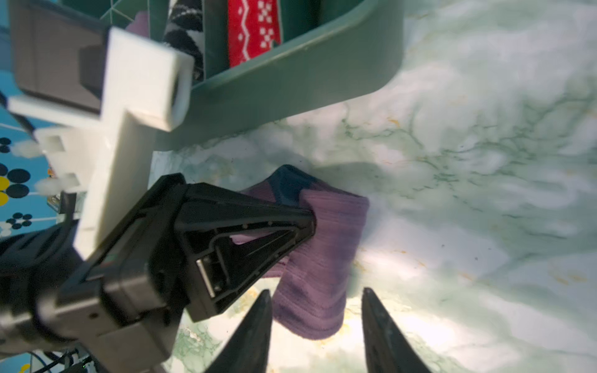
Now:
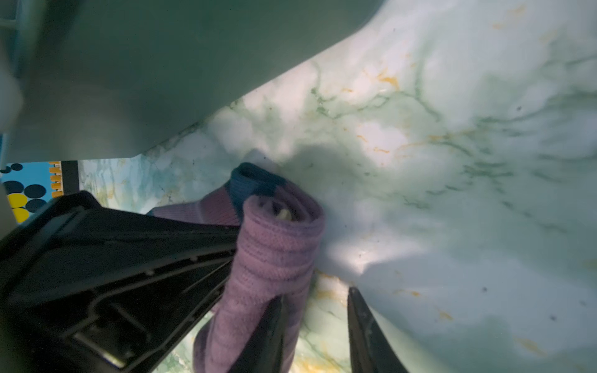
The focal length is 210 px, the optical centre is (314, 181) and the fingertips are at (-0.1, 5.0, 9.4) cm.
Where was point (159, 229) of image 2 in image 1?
[246, 200]
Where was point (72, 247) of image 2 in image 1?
[198, 202]
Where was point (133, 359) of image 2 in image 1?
[220, 293]
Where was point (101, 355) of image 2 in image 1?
[205, 283]
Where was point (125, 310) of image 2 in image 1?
[221, 255]
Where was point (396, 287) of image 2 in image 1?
[392, 249]
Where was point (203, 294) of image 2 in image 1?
[267, 255]
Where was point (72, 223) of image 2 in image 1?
[191, 189]
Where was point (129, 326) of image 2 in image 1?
[219, 269]
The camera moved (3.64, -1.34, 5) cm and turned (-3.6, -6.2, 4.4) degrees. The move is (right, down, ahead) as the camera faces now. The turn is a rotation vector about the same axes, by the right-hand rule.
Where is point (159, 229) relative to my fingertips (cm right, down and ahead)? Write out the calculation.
In image 1: (246, 200)
Lens distortion: small
With the camera's turn undone = (246, 200) rotated by (3.6, 6.2, -4.4) degrees = (272, 191)
Disparity in x = 272 - 159 = 113 px
Pixels from centre = 272 - 314 = -42 px
Depth = (focal length * move right - pixels from centre * move ahead) / disparity = (210 * 3.64 - (-42) * 5) / 113 = (764.4 - (-210)) / 113 = 974.4 / 113 = 8.6 cm
Right of the camera ≈ -6.5 cm
Down from the camera ≈ 1.9 cm
From the fingertips = (right, down, depth) - fingertips = (-6.5, 1.9, 8.6) - (-0.1, 5.0, 9.4) = (-6.4, -3.1, -0.8) cm
Between the fingers? no
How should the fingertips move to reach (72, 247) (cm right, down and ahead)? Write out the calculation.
In image 1: (198, 202)
Lens distortion: small
With the camera's turn undone = (198, 202) rotated by (3.6, 6.2, -4.4) degrees = (228, 196)
Disparity in x = 228 - 72 = 156 px
Pixels from centre = 228 - 314 = -86 px
Depth = (focal length * move right - pixels from centre * move ahead) / disparity = (210 * 3.64 - (-86) * 5) / 156 = (764.4 - (-430)) / 156 = 1194.4 / 156 = 7.7 cm
Right of the camera = (x - centre x) * depth / focal length = (72 - 314) * 7.7 / 210 = -8.9 cm
Down from the camera = (y - centre y) * depth / focal length = (247 - 181) * 7.7 / 210 = 2.4 cm
From the fingertips = (right, down, depth) - fingertips = (-8.9, 2.4, 7.7) - (-0.1, 5.0, 9.4) = (-8.8, -2.6, -1.7) cm
Between the fingers? no
